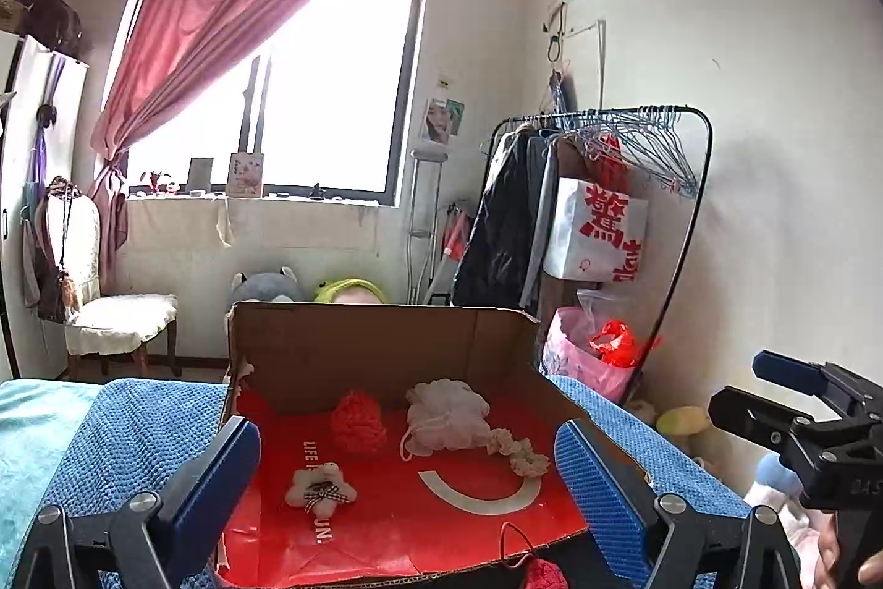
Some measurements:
<question>Based on the photo, is the red pom-pom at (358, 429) narrow enough to grip with fingers that open to 41 mm?
[A] No [B] Yes</question>
<answer>A</answer>
<question>What camera-frame translation would place the cardboard box at (300, 354) exactly where the red pom-pom at (358, 429) is (left/right, up/down, forward/back)?
[A] right by 71 mm, down by 69 mm, back by 52 mm [B] left by 71 mm, down by 69 mm, back by 52 mm [C] right by 71 mm, up by 69 mm, back by 52 mm [D] left by 71 mm, up by 69 mm, back by 52 mm</question>
<answer>A</answer>
